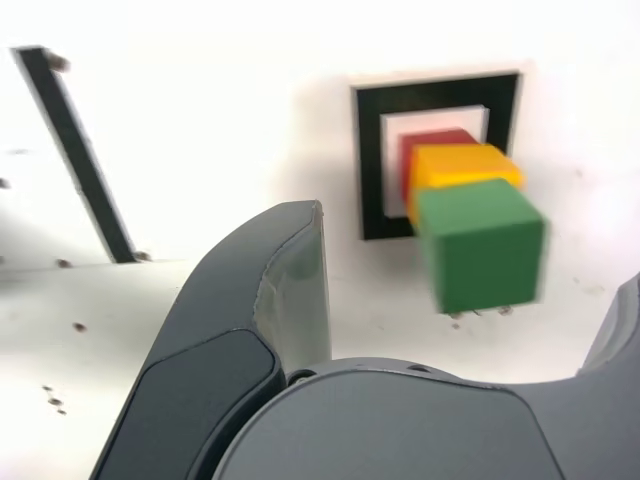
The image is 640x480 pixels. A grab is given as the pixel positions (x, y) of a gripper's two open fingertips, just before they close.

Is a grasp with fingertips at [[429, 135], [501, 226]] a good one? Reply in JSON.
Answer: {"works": false, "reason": "finger_hits_object"}

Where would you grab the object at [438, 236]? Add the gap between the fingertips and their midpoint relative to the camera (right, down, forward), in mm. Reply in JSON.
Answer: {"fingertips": [[401, 287], [543, 164]], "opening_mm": 85, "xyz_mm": [70, -4, 182]}

